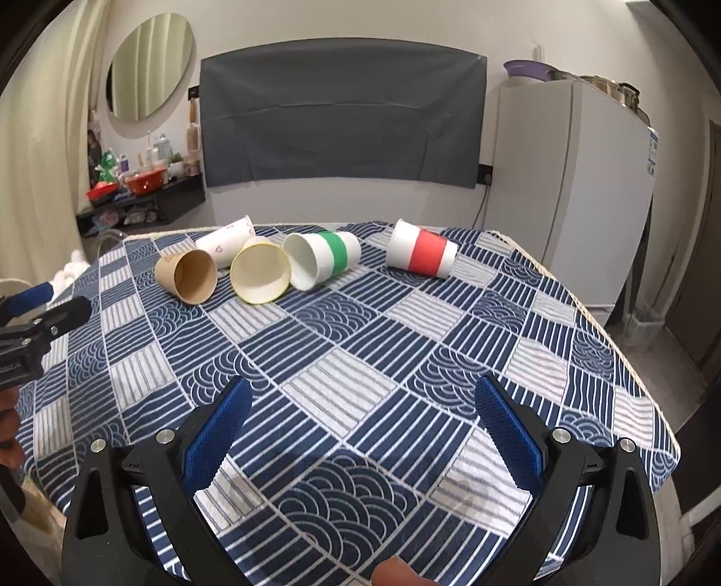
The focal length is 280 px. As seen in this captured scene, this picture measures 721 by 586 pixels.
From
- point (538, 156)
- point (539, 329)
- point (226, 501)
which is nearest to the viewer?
point (226, 501)

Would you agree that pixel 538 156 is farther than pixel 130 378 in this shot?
Yes

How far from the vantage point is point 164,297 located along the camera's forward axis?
32.3 cm

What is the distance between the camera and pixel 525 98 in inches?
25.45

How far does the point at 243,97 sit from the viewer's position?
0.810 m

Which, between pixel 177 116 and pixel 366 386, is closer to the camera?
pixel 366 386

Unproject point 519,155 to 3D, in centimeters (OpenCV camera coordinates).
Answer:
(57.9, -52.0, 77.8)

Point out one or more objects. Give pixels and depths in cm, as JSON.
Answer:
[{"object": "red-banded cup", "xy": [422, 255], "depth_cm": 36.4}, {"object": "green-banded cup", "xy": [322, 259], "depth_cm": 32.1}, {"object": "brown cup", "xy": [189, 275], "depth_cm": 32.9}, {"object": "white fridge", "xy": [572, 189], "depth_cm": 53.7}]

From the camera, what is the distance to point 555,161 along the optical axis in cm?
58.2

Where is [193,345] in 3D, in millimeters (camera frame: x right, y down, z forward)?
(-180, 49, 256)

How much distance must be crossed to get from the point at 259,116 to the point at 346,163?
41.3 cm

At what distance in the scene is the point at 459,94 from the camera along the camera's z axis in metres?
0.815

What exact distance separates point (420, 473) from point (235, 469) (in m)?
0.133

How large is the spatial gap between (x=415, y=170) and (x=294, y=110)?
0.537 m

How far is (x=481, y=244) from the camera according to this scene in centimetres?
49.2

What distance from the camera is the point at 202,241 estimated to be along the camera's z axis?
1.160 ft

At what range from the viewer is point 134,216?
820 mm
